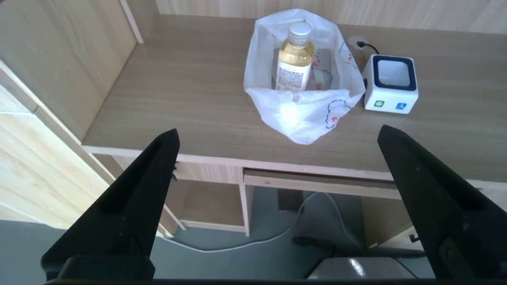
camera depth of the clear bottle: 46 centimetres
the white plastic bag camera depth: 46 centimetres
